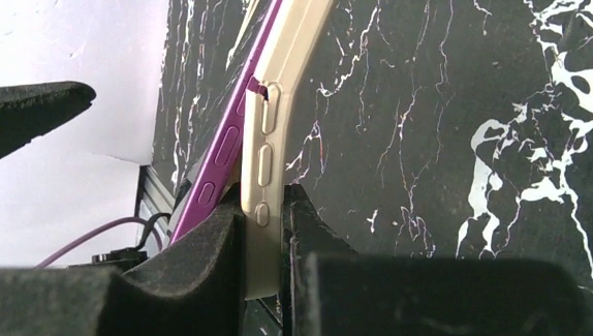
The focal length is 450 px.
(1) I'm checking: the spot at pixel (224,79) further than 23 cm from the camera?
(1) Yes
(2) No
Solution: (1)
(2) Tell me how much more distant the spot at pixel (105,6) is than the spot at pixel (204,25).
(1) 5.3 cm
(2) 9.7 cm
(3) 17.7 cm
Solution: (2)
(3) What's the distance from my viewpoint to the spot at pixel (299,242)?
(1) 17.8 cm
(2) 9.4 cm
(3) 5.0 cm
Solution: (2)
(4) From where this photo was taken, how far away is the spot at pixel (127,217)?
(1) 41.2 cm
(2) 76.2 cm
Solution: (2)
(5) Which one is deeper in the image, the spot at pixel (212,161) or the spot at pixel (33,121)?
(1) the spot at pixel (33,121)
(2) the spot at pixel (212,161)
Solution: (1)
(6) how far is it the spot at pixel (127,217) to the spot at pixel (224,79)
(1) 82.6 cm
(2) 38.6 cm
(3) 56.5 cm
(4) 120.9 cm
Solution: (2)
